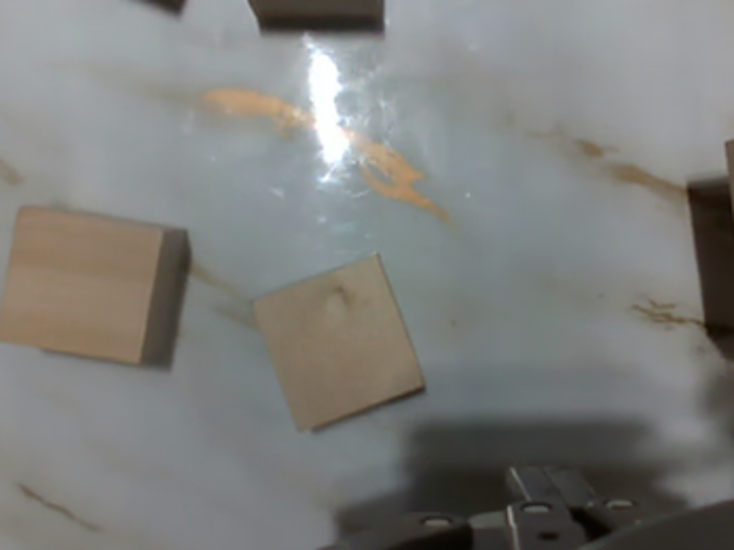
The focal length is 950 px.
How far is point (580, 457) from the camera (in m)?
0.386
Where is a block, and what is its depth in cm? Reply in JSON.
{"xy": [96, 280], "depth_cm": 33.4}
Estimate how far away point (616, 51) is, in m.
0.383
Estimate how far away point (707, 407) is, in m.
0.386
